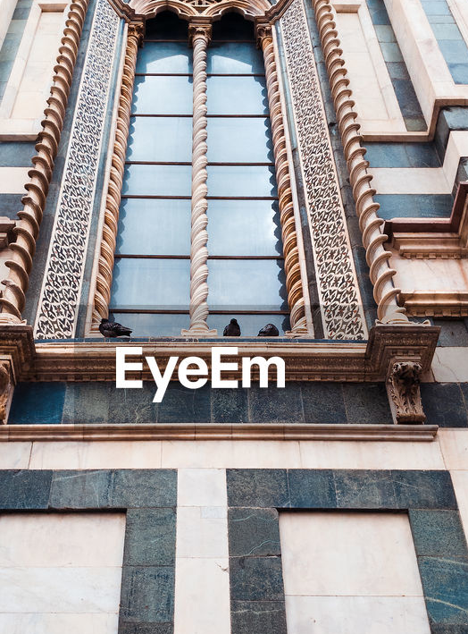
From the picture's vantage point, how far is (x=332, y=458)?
23.4ft

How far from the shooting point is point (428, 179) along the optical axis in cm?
1010

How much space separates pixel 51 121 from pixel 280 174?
260cm

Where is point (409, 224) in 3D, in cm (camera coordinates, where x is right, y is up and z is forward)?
(171, 89, 930)

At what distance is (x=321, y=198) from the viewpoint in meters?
9.88

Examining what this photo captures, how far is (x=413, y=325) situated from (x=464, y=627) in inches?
97.8

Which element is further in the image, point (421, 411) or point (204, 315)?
point (204, 315)

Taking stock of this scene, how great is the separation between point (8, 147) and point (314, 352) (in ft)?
15.2

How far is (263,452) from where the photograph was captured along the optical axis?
715cm

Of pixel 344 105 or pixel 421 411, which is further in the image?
pixel 344 105

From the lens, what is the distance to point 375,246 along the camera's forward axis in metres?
8.73

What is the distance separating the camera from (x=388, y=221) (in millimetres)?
9264

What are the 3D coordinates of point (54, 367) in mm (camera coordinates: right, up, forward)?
(-1495, -424, 7721)

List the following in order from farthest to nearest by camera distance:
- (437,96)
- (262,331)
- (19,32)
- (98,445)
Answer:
(19,32), (437,96), (262,331), (98,445)

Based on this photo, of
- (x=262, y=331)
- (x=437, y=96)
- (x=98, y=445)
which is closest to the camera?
(x=98, y=445)

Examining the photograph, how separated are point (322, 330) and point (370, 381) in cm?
94

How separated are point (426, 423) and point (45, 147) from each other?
194 inches

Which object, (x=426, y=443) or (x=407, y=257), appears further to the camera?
(x=407, y=257)

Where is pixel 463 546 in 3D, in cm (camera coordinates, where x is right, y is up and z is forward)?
(162, -162, 661)

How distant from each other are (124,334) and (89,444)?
64.8 inches

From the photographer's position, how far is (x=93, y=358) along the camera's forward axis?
770cm

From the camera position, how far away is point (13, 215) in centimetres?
946

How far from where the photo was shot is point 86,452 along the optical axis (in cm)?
711
